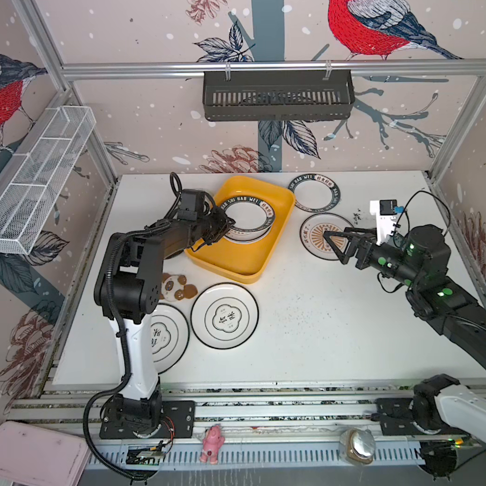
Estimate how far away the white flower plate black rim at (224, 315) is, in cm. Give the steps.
Real span ≈ 18.1 cm
Opposite edges: (200, 291), (249, 339)
Apparent span = √((249 - 200)² + (339 - 291)²) = 69 px
Focal length ≈ 340 px
Depth = focal length × real span / apparent span = 340 × 18.1 / 69 = 89.2 cm
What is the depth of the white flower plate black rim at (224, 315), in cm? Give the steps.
Real span ≈ 17.3 cm
Opposite edges: (200, 339), (249, 291)
Apparent span = √((249 - 200)² + (339 - 291)²) = 69 px
Depth = focal length × real span / apparent span = 340 × 17.3 / 69 = 85.2 cm
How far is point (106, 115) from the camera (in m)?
1.073
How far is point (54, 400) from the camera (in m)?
0.802
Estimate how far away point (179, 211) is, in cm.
83.7
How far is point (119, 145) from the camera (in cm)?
116.8
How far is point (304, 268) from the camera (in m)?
0.990
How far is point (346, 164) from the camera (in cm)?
124.3
